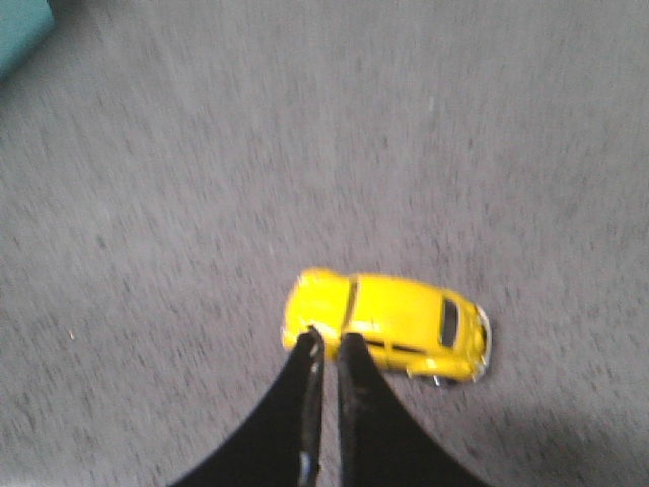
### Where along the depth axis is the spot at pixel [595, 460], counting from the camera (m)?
0.237

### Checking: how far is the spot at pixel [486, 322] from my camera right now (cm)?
26.2

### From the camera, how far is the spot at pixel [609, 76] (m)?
0.362

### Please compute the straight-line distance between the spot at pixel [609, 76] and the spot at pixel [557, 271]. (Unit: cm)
17.0

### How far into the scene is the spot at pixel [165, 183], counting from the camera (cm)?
34.2

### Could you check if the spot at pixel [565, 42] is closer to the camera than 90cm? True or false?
True.

